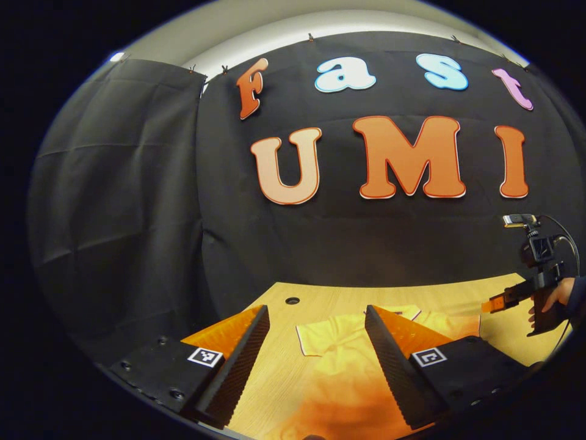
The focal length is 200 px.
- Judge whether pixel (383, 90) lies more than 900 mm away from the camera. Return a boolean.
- False
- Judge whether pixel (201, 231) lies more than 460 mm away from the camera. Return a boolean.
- True
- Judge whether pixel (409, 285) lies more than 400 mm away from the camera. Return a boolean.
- True
